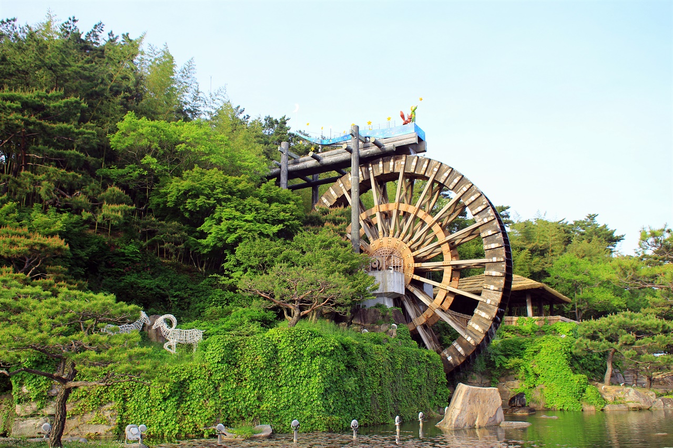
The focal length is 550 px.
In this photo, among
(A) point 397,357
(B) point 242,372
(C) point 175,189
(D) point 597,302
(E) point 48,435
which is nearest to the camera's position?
(E) point 48,435

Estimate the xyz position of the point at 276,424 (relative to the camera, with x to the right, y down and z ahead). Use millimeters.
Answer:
(-1193, 3968, 10945)

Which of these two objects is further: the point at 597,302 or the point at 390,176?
the point at 597,302

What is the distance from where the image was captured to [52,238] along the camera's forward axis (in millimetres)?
11719

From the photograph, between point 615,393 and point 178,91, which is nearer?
point 615,393

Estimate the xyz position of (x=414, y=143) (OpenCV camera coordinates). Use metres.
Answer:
(2.89, -3.02, 20.61)

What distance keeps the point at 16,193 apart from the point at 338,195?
1122 centimetres

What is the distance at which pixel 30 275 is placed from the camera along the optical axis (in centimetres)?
1147

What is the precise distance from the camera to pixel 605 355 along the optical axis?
65.5ft

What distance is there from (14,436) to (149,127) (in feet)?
33.2

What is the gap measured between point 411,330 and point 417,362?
390 cm

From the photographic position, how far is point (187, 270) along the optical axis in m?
17.9

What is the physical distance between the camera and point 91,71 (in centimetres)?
1830

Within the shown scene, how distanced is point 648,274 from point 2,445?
19.2m

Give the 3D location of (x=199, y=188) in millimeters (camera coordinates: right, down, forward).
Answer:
(-4269, -1094, 17156)

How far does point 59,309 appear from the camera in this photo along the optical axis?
8.09 metres

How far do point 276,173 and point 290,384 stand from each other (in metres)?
13.0

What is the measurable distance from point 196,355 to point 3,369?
337 cm

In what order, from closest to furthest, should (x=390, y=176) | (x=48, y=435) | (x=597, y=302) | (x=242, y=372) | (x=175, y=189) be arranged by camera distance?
(x=48, y=435), (x=242, y=372), (x=175, y=189), (x=390, y=176), (x=597, y=302)

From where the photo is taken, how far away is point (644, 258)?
65.5 feet

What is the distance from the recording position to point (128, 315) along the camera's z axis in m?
8.66

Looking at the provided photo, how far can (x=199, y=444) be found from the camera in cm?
927

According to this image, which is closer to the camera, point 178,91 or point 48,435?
point 48,435
